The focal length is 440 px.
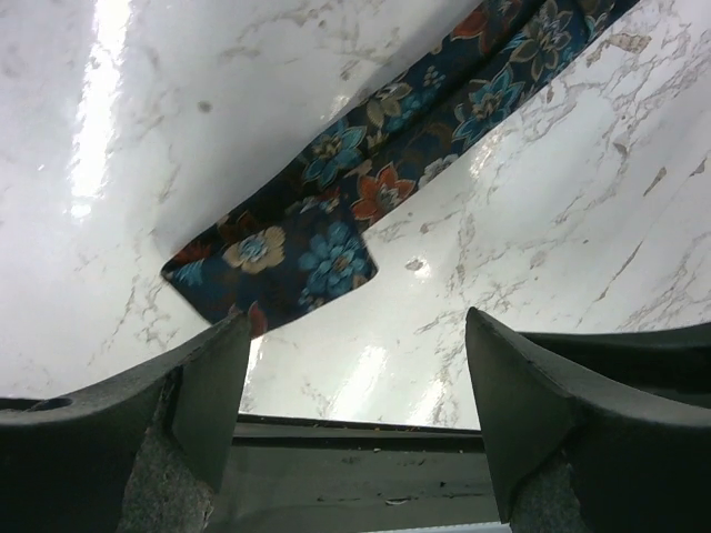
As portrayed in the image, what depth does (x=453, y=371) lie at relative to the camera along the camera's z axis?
33.6 cm

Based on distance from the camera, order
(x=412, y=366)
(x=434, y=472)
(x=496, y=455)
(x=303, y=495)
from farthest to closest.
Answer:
(x=434, y=472), (x=303, y=495), (x=412, y=366), (x=496, y=455)

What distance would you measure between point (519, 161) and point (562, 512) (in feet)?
0.687

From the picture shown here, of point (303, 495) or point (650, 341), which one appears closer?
point (650, 341)

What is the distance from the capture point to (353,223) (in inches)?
7.62

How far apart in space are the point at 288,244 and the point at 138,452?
0.388 ft

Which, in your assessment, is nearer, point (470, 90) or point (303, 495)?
point (470, 90)

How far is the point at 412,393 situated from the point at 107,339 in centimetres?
21.3

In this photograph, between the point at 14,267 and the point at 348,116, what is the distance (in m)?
0.171

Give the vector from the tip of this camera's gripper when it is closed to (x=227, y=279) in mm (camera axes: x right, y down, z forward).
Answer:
(-57, -14, 41)

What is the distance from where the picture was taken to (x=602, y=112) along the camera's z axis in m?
0.250

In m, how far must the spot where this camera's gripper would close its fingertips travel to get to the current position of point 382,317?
0.137

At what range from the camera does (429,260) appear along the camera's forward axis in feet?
0.889

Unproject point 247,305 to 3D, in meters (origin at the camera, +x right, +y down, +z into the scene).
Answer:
(-0.051, 0.017, 0.194)

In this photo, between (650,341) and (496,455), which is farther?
(650,341)

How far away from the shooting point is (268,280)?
19.0cm

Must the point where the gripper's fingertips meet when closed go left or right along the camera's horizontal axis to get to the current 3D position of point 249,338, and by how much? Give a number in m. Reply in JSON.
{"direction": "left", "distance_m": 0.037}

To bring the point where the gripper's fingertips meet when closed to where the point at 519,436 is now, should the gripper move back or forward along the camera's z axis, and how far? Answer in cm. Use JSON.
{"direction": "back", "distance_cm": 5.1}

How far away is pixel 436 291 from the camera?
0.938 feet

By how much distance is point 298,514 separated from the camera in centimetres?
37.1

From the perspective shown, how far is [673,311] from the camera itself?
1.248 ft

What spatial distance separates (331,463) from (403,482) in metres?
0.086

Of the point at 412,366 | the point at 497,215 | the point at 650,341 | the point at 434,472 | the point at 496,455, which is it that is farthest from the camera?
the point at 434,472

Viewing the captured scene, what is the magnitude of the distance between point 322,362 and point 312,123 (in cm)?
15.7

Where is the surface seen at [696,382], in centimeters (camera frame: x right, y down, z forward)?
(13.8, 4.7, 17.8)

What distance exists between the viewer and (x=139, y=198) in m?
0.202

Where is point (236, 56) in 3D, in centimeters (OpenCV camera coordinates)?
(-5.3, -9.0, 18.2)
